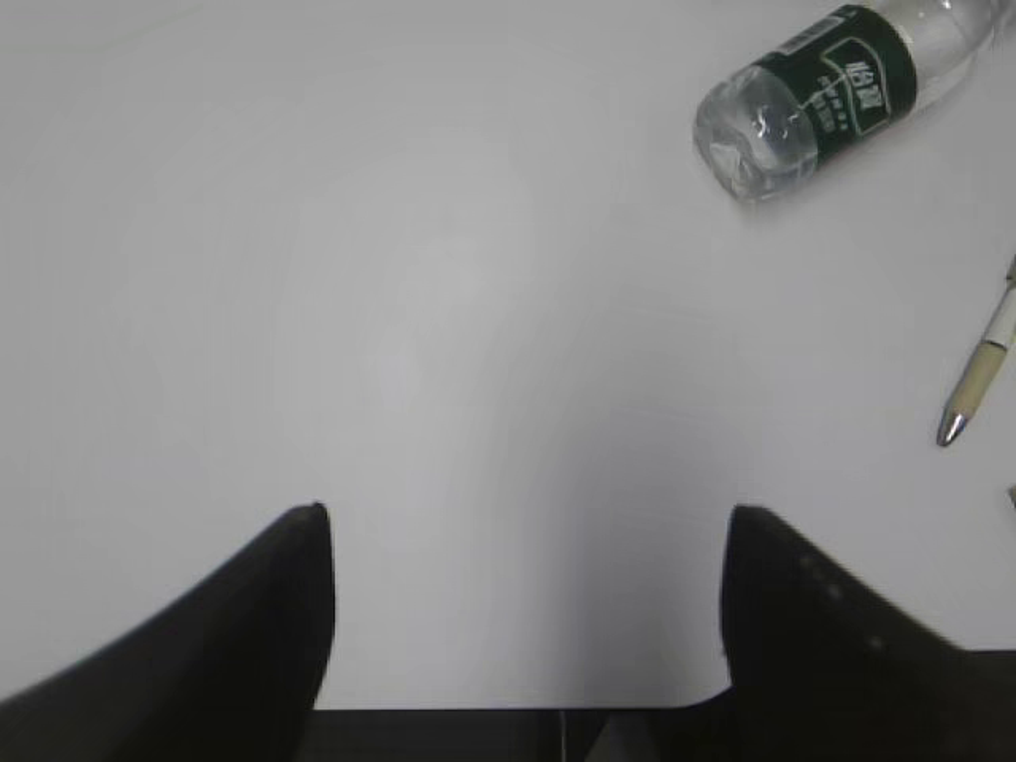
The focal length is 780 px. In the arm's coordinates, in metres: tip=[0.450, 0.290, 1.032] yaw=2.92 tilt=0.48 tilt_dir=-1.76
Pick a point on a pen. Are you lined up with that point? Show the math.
Pen: at (1000, 334)
Where the gripper would land: (522, 486)
Offset right in the image: about 0.220 m
Offset up in the image: about 0.074 m
Image right, in the arm's axes = (cos(yaw), sin(yaw)) = (cos(2.92), sin(2.92)) = (-0.976, 0.220)
Image up, in the arm's axes = (-sin(yaw), cos(yaw)) = (-0.220, -0.976)
Move = offset right * image right + offset up * image up = 0.220 * (-0.976, 0.220) + 0.074 * (-0.220, -0.976) = (-0.231, -0.024) m
Goal = tip + move = (0.450, 0.290) + (-0.231, -0.024) = (0.219, 0.266) m
Length of the move = sqrt((-0.231)^2 + (-0.024)^2) = 0.232 m
Lined up (within 0.02 m)? 0.232 >= 0.02, so no
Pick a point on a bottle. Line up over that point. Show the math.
Bottle: at (865, 67)
Where the gripper would land: (522, 486)
Offset right in the image: about 0.141 m
Offset up in the image: about 0.178 m
Image right, in the arm's axes = (cos(yaw), sin(yaw)) = (cos(2.92), sin(2.92)) = (-0.976, 0.220)
Image up, in the arm's axes = (-sin(yaw), cos(yaw)) = (-0.220, -0.976)
Move = offset right * image right + offset up * image up = 0.141 * (-0.976, 0.220) + 0.178 * (-0.220, -0.976) = (-0.177, -0.143) m
Goal = tip + move = (0.450, 0.290) + (-0.177, -0.143) = (0.273, 0.147) m
Length of the move = sqrt((-0.177)^2 + (-0.143)^2) = 0.228 m
Already lined up (within 0.02 m)? 0.228 >= 0.02, so no
